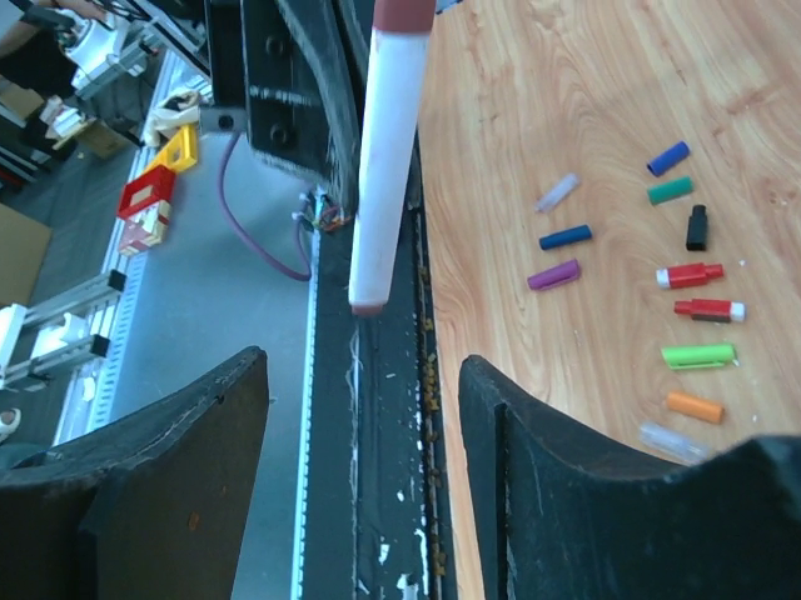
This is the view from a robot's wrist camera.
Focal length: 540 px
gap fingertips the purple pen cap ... 317 millimeters.
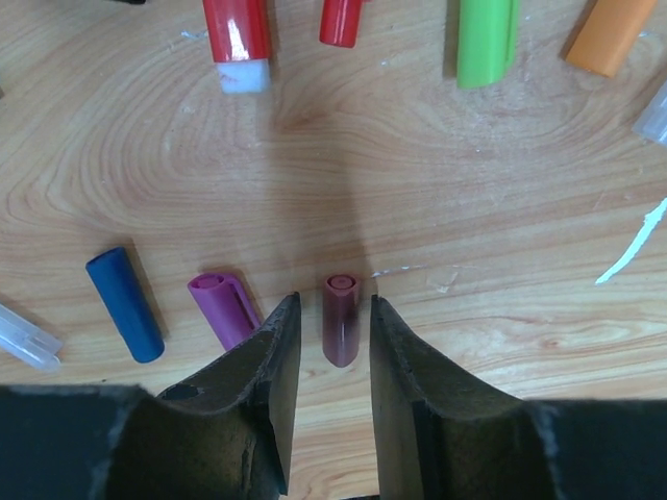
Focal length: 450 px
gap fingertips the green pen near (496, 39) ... 90 millimeters.
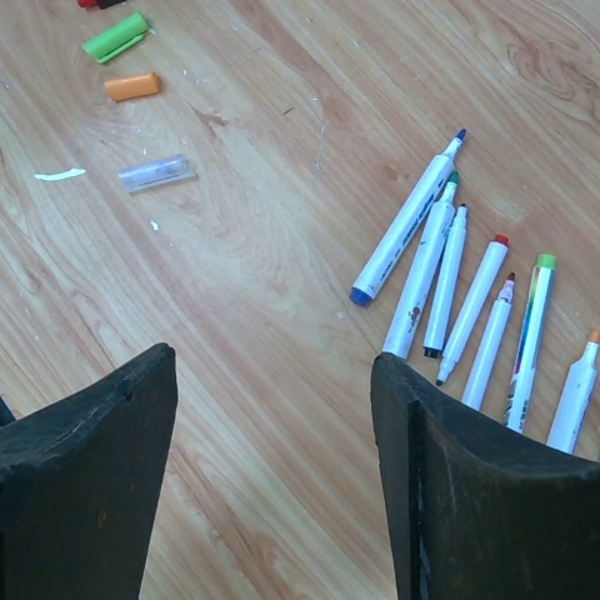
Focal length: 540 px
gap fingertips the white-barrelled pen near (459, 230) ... 175 millimeters.
